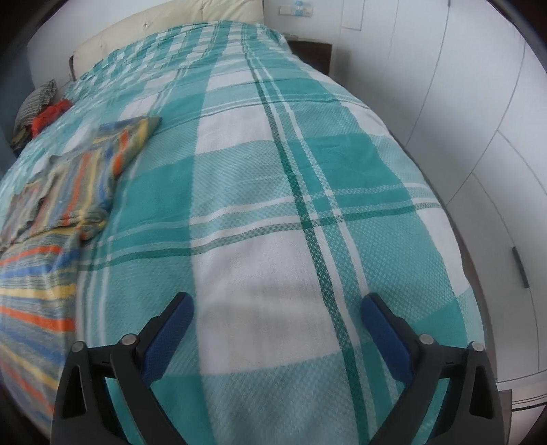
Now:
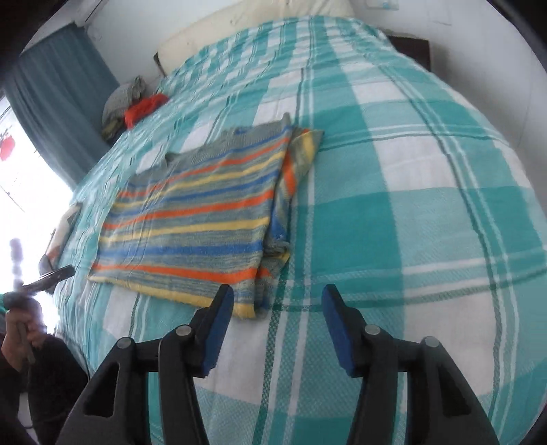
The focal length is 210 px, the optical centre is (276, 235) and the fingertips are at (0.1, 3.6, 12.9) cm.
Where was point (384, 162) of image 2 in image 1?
[201, 132]
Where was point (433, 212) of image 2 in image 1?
[234, 163]
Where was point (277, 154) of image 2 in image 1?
[114, 142]
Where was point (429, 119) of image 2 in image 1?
[266, 93]
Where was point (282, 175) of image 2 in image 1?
[113, 158]
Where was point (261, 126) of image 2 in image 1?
[121, 121]
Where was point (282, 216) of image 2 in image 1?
[106, 190]
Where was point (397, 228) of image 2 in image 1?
[193, 184]
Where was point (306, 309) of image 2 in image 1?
[107, 265]
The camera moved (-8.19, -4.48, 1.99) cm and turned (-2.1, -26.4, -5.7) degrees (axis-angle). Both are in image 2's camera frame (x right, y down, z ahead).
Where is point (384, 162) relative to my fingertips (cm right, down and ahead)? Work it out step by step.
Match in image 1: (201, 132)
Lens distortion: too large to triangulate
Depth by eye ≈ 18.0 cm
Right of the camera ≈ 10.7 cm
Down from the camera ≈ -7.2 cm
From the fingertips = (right, down, depth) - fingertips = (10.7, -7.2, 18.0) - (0.1, 3.6, 12.9) = (10.6, -10.8, 5.1) cm
Between the fingers? no
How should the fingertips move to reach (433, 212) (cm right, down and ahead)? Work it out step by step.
Match in image 1: (234, 163)
Lens distortion: too large to triangulate
Depth by eye ≈ 13.7 cm
Right of the camera ≈ 12.9 cm
Down from the camera ≈ -1.9 cm
From the fingertips = (right, down, depth) - fingertips = (12.9, -1.9, 13.7) - (0.1, 3.6, 12.9) = (12.8, -5.5, 0.8) cm
Between the fingers? no
